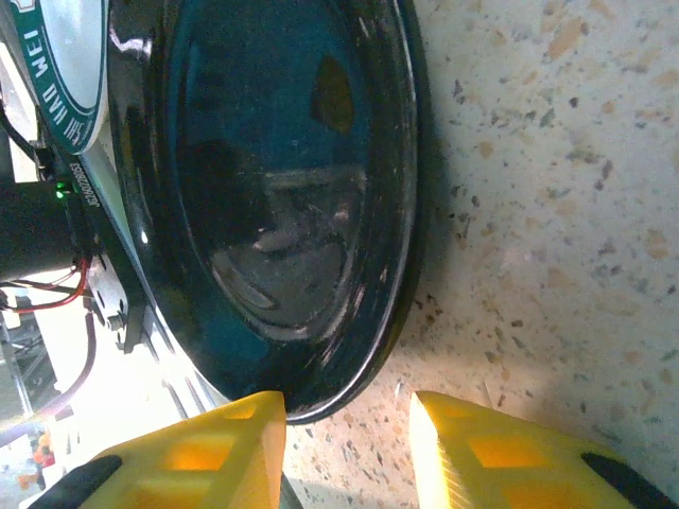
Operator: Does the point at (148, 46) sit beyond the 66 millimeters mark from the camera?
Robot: yes
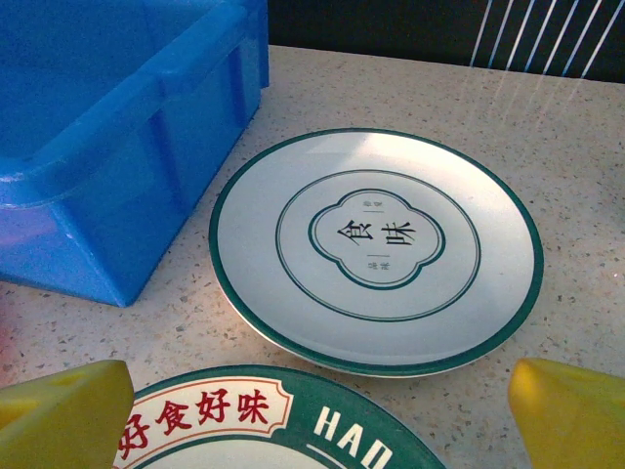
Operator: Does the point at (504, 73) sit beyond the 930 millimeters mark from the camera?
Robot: no
